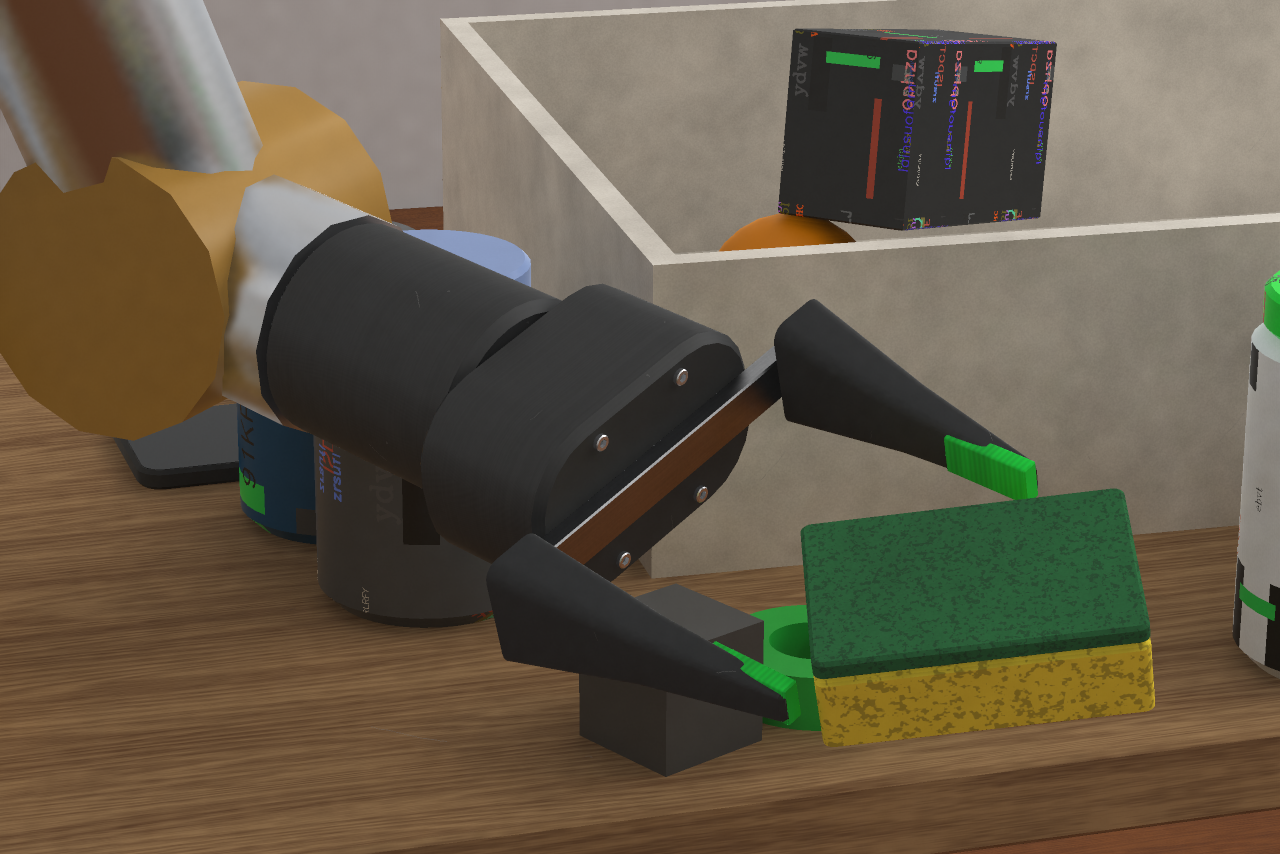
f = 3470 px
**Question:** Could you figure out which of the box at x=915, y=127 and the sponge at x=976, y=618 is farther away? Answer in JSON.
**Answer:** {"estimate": "box"}

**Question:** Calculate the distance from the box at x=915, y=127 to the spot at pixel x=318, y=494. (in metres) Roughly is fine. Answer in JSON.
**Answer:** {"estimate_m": 0.3}

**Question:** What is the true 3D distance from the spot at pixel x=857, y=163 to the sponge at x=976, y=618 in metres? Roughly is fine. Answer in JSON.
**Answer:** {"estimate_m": 0.5}

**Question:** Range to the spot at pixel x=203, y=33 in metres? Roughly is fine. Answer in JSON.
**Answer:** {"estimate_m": 1.1}

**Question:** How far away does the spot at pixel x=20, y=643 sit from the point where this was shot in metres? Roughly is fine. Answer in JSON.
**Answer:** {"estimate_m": 1.2}

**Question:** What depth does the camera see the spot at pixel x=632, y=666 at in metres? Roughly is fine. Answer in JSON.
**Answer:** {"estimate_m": 0.9}

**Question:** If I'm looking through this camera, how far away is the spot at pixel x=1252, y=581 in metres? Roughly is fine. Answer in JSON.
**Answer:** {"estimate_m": 1.2}

